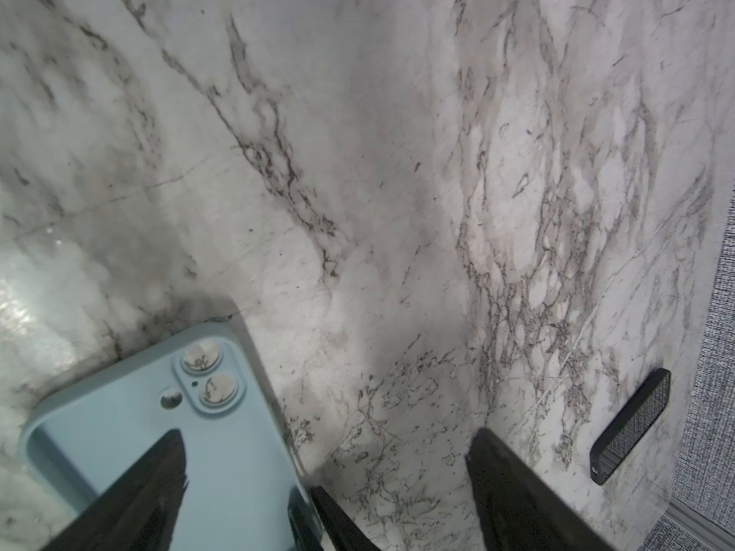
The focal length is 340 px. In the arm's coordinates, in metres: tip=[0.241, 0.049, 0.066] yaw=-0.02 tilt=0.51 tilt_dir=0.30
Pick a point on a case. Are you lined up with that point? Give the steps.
Case: at (225, 438)
Going straight down, the gripper lands at: (252, 342)
Offset right in the picture ≈ -0.016 m
Offset up in the picture ≈ -0.041 m
Picture right, in the arm's axes = (cos(yaw), sin(yaw)) = (cos(-0.02), sin(-0.02)) = (1.000, -0.020)
Picture up, in the arm's axes = (-sin(yaw), cos(yaw)) = (0.020, 1.000)
Move = offset right × picture right + offset up × picture up = -0.016 × (1.000, -0.020) + (-0.041) × (0.020, 1.000) = (-0.017, -0.041) m
Target = tip + move = (0.241, 0.049) + (-0.017, -0.041) = (0.224, 0.008) m
Distance to move = √((-0.017)² + (-0.041)²) = 0.044 m
Lined up (within 0.02 m)? 0.044 ≥ 0.02, so no
